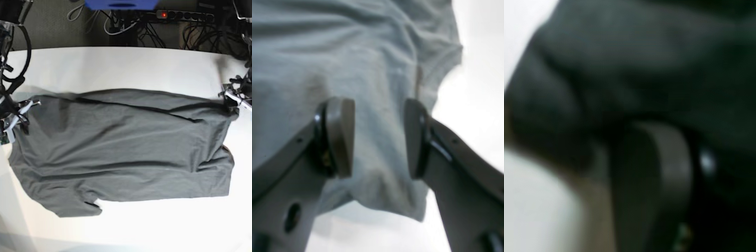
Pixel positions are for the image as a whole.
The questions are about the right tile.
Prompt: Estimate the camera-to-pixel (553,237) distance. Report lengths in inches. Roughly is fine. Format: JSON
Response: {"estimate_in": 5}

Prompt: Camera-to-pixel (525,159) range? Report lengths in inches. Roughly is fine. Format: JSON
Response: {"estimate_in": 5}

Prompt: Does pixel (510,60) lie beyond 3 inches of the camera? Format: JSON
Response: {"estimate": true}

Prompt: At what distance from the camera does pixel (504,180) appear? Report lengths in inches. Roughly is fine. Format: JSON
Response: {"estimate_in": 5}

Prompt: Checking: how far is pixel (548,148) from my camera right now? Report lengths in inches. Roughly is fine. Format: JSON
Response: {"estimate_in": 5}

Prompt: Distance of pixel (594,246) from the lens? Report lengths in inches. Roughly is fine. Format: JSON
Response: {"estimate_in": 5}

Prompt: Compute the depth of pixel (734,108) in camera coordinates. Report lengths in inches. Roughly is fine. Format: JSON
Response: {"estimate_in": 5}

